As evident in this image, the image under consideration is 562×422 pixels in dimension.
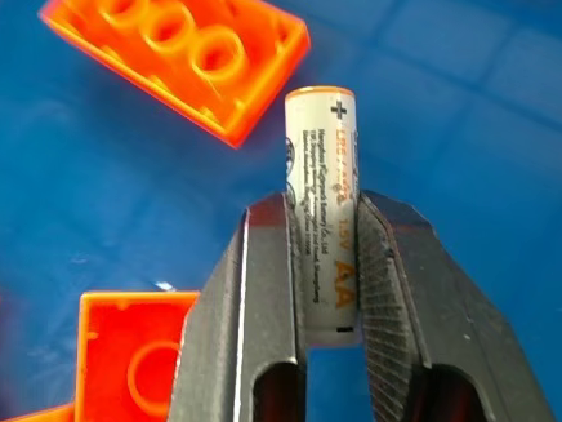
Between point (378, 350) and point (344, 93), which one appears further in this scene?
point (344, 93)

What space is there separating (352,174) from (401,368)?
41mm

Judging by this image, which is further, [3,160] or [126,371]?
[3,160]

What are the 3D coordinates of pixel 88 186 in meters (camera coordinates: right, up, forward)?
(-0.047, 0.006, 0.121)

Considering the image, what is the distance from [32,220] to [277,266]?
7.8cm

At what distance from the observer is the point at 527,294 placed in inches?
4.05

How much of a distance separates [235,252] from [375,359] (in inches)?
1.01

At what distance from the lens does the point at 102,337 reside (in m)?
0.098

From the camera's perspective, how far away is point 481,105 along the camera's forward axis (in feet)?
0.363

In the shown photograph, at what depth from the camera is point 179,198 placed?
116 mm

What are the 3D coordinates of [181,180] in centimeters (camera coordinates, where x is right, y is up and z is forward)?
(-2.3, 0.7, 11.7)

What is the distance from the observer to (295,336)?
2.50 inches

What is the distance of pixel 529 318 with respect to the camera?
10.2 centimetres

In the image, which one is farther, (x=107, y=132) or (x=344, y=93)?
(x=107, y=132)

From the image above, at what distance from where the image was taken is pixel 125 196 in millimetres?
119

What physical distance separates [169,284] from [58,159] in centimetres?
4.5

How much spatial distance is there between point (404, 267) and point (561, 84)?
6.8cm

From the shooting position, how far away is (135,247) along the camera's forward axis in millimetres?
115

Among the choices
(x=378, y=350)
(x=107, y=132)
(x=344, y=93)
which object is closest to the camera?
(x=378, y=350)

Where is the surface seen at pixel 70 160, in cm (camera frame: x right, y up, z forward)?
(-5.3, 1.3, 12.4)

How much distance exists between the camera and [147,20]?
11.2 cm

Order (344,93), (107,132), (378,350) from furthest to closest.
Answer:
(107,132) > (344,93) > (378,350)

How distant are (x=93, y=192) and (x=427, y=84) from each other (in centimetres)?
8.2
